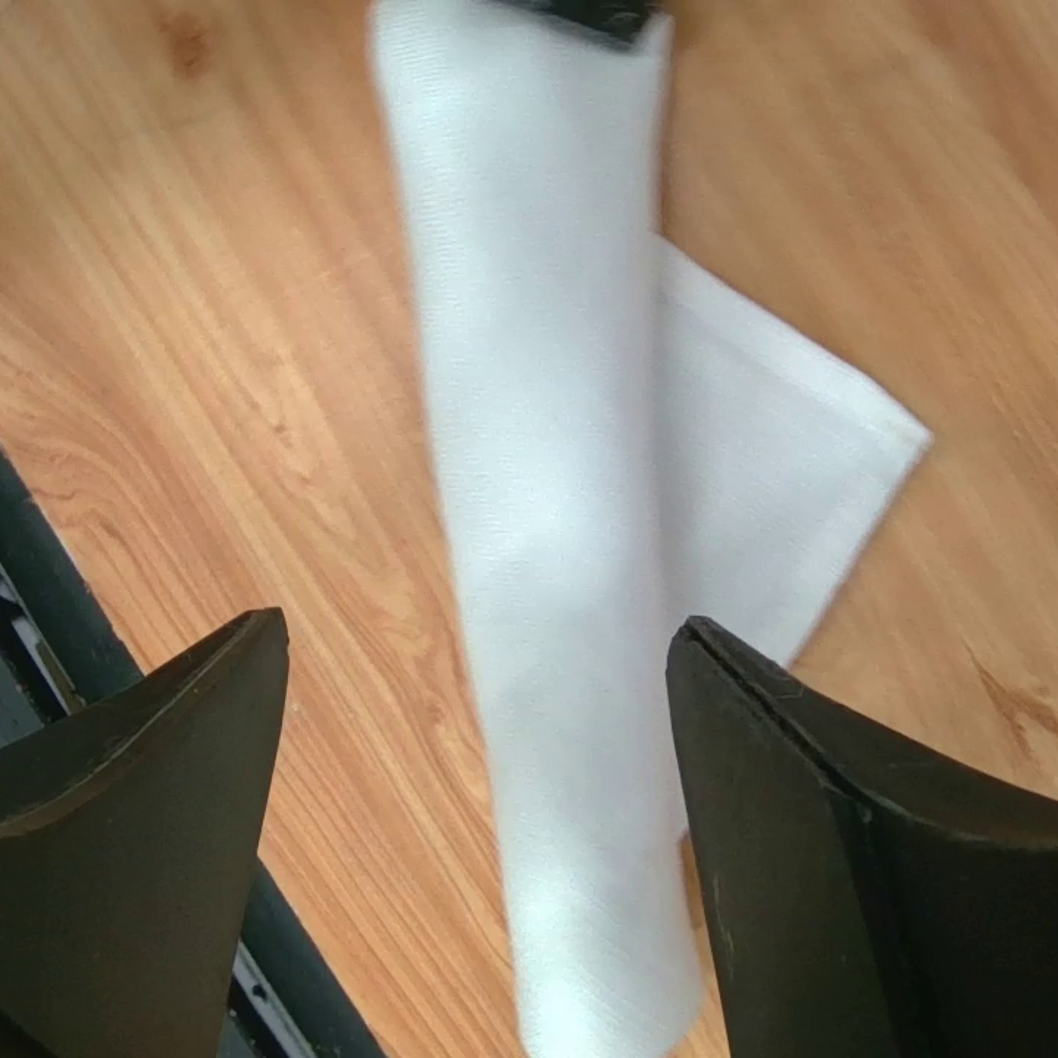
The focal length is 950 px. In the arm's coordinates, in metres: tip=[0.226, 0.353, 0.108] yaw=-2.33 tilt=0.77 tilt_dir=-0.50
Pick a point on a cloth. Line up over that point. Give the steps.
Cloth: pixel (673, 457)
Where the gripper would land: (550, 556)
Offset right in the picture: about 0.026 m
Offset up in the picture: about 0.021 m
Picture right, in the arm's axes = (cos(yaw), sin(yaw)) = (cos(-2.33), sin(-2.33)) = (-0.688, -0.725)
Picture up, in the arm's axes = (-sin(yaw), cos(yaw)) = (0.725, -0.688)
Move = offset right * picture right + offset up * picture up = 0.026 * (-0.688, -0.725) + 0.021 * (0.725, -0.688) = (-0.003, -0.033) m
Target = tip + move = (0.226, 0.353) + (-0.003, -0.033) = (0.223, 0.320) m
Length of the move = sqrt((-0.003)^2 + (-0.033)^2) = 0.033 m
Lined up before moving (within 0.02 m)? 0.033 >= 0.02, so no
